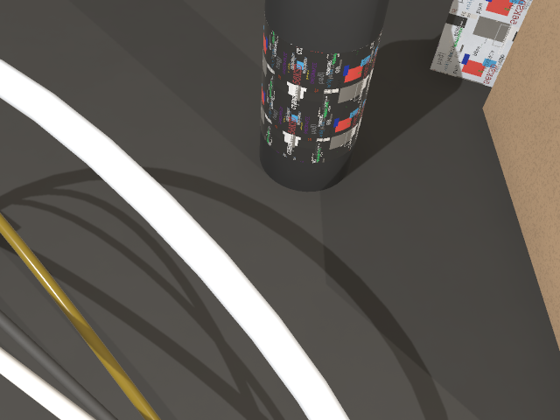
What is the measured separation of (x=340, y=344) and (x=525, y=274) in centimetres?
17.4

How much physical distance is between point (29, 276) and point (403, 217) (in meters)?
0.316

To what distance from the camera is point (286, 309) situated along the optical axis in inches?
17.47

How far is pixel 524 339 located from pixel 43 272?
0.353m

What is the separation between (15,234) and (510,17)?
48.6 centimetres

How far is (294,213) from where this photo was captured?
499 millimetres

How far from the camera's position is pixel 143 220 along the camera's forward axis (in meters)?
0.486

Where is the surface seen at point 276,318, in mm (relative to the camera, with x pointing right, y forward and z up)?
(-1, 202, -39)

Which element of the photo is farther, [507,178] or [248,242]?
[507,178]

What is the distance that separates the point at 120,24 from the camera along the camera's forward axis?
643 mm

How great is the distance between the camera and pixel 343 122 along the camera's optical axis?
0.452m

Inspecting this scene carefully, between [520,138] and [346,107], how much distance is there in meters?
0.180

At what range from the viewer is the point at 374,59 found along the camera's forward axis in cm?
42.5

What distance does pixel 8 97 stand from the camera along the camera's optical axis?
0.717 feet

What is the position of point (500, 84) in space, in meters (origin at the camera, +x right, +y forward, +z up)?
(0.217, 0.551, 0.123)

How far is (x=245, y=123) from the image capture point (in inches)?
22.09

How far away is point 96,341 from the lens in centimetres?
28.1

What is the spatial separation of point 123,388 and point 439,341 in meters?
0.253

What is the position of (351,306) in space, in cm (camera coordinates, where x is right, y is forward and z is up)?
(5.7, 44.8, -7.7)
